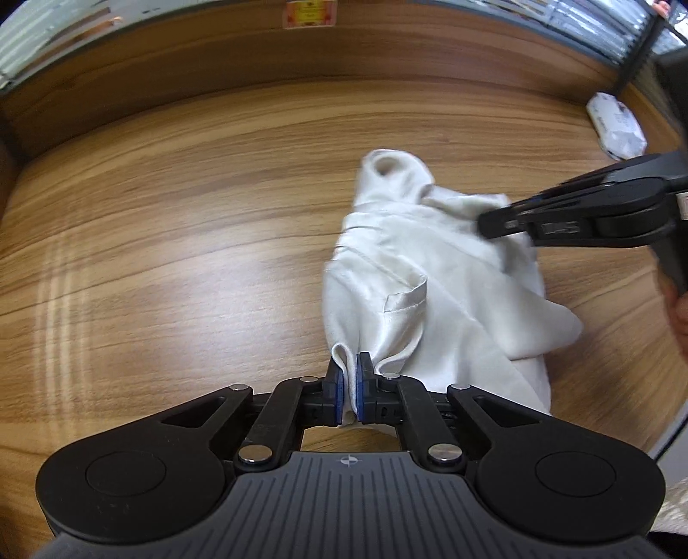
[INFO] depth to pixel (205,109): 10.7 inches
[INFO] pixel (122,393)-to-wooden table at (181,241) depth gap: 1.9 inches
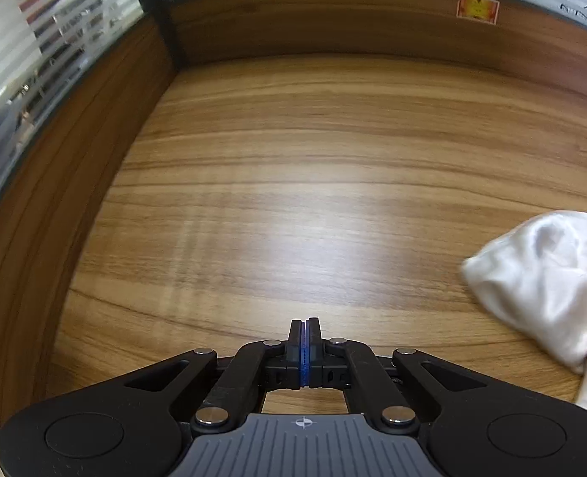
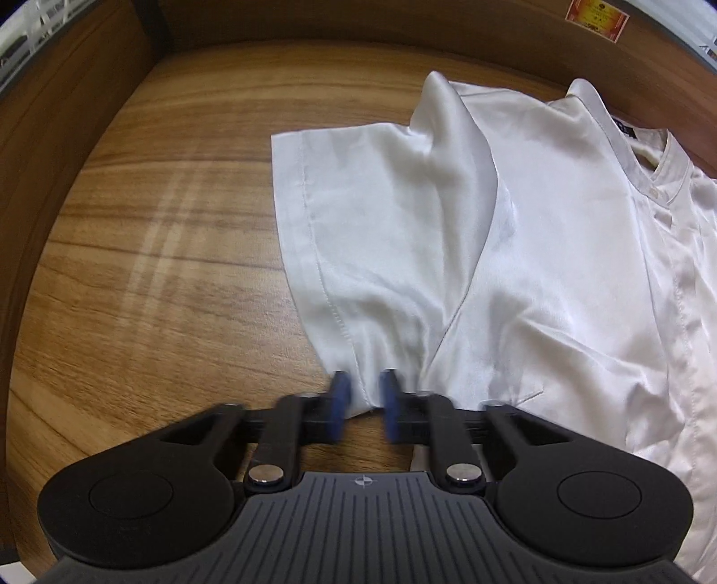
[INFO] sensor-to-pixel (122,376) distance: 6.1 inches
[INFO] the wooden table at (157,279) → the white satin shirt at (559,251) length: 9.3 inches
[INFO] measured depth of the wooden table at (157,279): 6.7 inches
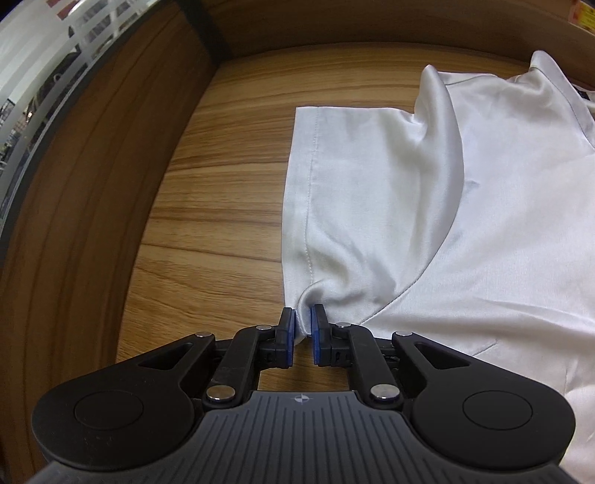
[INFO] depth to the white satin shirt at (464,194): 5.9 inches
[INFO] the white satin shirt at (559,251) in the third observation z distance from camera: 6.5 inches
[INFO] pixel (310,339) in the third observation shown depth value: 6.3 inches
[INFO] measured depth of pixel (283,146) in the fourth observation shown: 7.7 inches
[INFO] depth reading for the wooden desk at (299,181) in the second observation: 9.9 inches
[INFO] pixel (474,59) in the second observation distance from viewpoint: 12.4 inches
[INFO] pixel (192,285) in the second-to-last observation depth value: 6.7 inches
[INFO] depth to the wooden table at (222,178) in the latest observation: 8.0 inches
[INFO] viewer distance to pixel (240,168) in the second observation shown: 10.8 inches
